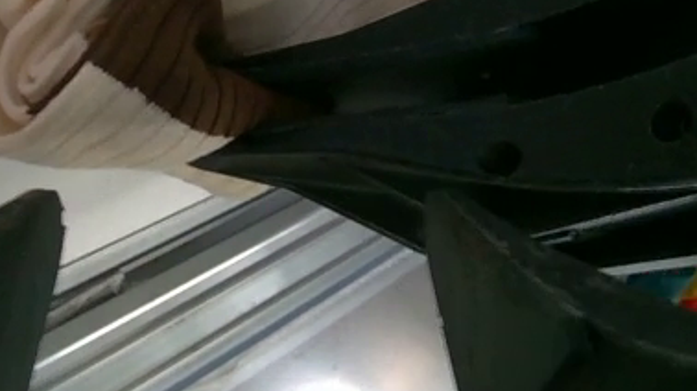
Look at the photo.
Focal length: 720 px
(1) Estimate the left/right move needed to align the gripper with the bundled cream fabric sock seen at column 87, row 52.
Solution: 3.1 cm left.
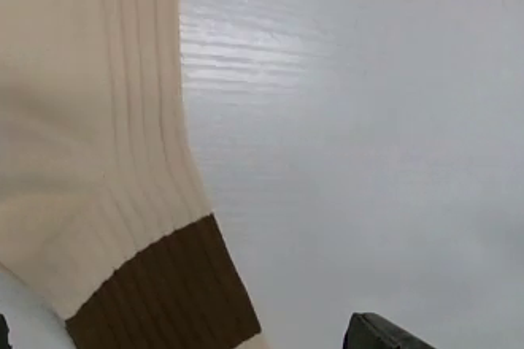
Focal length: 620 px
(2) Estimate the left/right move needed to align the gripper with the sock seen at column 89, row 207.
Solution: 3.8 cm left.
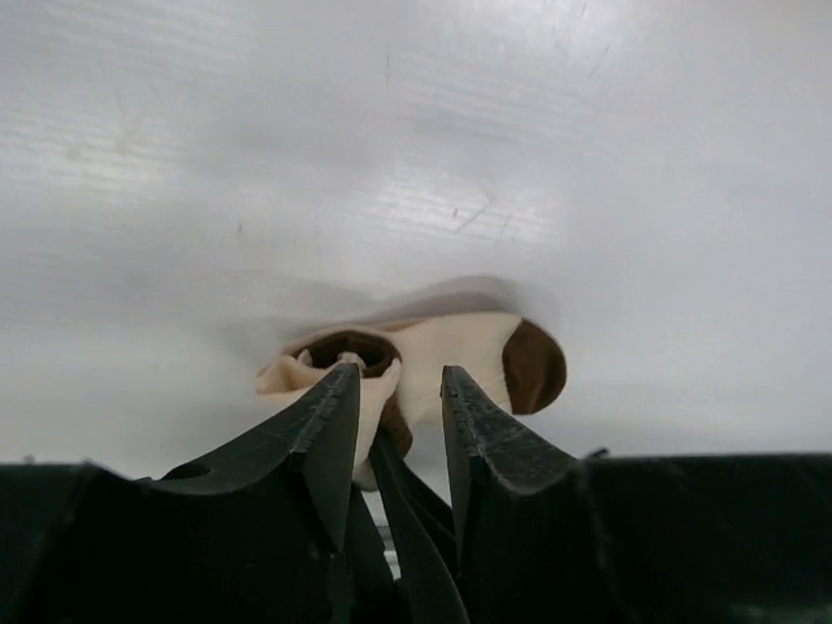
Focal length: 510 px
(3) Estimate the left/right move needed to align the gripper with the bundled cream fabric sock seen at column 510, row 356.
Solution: 5.3 cm right.
